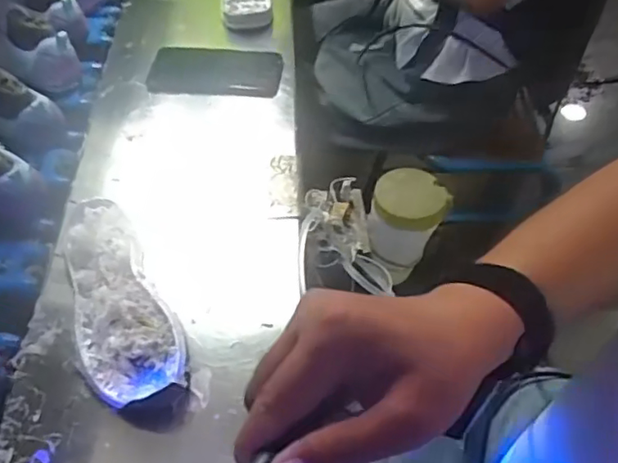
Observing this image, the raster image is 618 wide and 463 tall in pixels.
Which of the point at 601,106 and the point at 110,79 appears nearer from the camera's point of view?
the point at 110,79

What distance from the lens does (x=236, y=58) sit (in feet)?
2.277

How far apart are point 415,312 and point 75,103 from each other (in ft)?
2.019

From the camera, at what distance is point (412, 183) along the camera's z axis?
605 millimetres

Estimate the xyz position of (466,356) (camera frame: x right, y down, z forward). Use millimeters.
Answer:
(75, 59, 272)

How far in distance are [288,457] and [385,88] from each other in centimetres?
67.5

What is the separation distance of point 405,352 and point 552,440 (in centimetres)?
16.8

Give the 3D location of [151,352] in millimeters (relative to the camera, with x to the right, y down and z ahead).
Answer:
(-125, 95, 441)

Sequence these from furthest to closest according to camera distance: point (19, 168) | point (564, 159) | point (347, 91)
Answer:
point (564, 159) → point (347, 91) → point (19, 168)

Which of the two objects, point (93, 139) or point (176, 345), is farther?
point (93, 139)

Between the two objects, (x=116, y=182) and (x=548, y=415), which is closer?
(x=548, y=415)

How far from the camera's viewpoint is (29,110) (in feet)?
2.042

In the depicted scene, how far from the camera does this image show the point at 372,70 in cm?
82.2

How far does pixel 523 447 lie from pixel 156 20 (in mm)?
694

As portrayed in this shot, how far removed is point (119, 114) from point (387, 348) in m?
0.525

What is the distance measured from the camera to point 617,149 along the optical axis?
1.478 metres

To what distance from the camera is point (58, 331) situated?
48.6 centimetres

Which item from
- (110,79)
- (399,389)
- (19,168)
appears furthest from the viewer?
(110,79)

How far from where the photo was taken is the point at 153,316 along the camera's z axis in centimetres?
47.7

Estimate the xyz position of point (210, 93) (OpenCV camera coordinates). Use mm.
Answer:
(-117, -164, 670)

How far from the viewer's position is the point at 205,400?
446mm

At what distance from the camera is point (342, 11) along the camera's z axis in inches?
40.61

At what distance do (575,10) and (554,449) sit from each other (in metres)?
1.014
